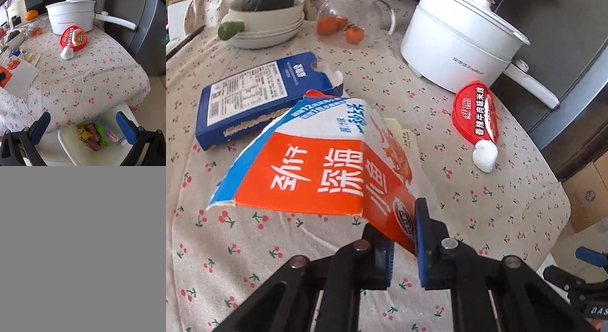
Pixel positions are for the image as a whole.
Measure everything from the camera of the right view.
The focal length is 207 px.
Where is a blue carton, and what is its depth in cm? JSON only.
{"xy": [261, 99], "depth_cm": 16.5}
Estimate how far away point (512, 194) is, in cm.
28.7
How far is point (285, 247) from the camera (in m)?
0.136
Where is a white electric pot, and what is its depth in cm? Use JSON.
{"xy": [457, 45], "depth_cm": 30.0}
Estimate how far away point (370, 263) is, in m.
0.073
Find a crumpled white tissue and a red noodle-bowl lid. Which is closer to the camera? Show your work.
Crumpled white tissue: at (484, 155), depth ≈ 28.0 cm
Red noodle-bowl lid: at (476, 113), depth ≈ 32.3 cm
Compare the depths: 28.0 < 32.3
Closer to the camera: crumpled white tissue
